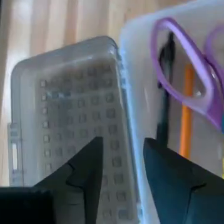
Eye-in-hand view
To bring the tool in line with the purple-handled scissors at (207, 93), nudge it right.
Measured along the approach axis, the fingertips are short of the purple-handled scissors at (207, 93) by 6cm.
